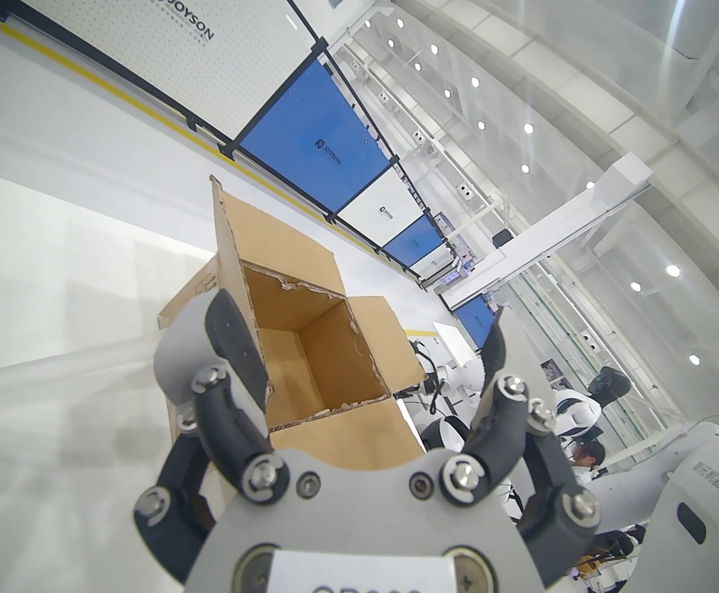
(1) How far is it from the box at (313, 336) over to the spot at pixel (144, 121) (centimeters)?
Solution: 207 cm
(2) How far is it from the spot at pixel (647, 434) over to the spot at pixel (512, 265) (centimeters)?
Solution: 433 cm
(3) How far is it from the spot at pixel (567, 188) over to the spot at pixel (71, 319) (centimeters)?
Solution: 670 cm
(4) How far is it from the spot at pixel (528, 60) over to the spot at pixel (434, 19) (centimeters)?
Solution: 242 cm
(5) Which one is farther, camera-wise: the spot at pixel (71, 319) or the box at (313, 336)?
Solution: The box at (313, 336)
